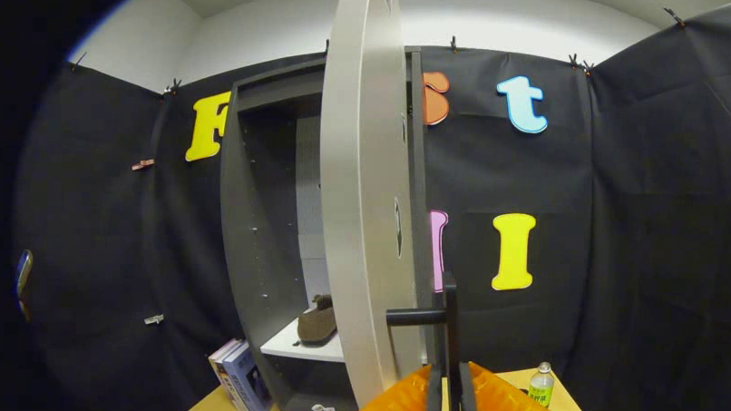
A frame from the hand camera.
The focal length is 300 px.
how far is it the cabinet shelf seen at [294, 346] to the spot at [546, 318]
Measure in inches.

36.0 in

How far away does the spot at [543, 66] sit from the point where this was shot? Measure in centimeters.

95.8 cm

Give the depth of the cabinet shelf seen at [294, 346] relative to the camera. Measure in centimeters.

53.1 cm

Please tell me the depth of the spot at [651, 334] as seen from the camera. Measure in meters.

0.511 m

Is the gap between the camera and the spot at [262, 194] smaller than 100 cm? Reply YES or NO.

YES

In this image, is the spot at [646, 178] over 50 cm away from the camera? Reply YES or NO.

YES

